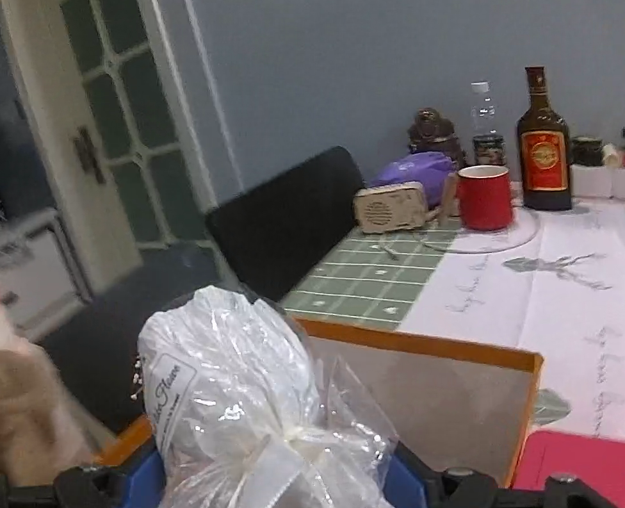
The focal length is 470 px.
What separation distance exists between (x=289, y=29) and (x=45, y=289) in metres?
1.347

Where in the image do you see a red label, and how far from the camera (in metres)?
(543, 148), 0.732 metres

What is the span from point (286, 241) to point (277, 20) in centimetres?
60.0

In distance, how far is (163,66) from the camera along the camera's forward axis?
121.2 centimetres

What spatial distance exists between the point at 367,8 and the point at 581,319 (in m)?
0.774

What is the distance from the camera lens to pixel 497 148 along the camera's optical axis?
2.763 ft

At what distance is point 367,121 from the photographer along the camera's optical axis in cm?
105.0

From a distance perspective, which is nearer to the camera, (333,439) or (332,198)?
(333,439)

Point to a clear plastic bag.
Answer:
(246, 414)

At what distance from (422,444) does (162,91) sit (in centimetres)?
138.6

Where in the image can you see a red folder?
(624, 497)

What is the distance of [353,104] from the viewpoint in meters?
1.047

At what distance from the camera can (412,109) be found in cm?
99.0

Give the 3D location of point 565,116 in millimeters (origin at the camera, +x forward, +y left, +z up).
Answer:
(839, -502, 291)

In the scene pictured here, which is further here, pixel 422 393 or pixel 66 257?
pixel 66 257

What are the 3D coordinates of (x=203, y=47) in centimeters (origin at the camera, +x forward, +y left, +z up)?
(115.4, 26.9, 54.8)

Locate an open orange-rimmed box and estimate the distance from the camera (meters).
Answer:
[419,343], 0.304 meters

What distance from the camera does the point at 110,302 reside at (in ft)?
1.639

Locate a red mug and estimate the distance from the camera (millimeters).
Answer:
(484, 197), 709 millimeters

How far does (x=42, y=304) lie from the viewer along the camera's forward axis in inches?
65.35

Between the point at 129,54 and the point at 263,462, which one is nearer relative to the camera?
the point at 263,462

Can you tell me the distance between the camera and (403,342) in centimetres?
31.1
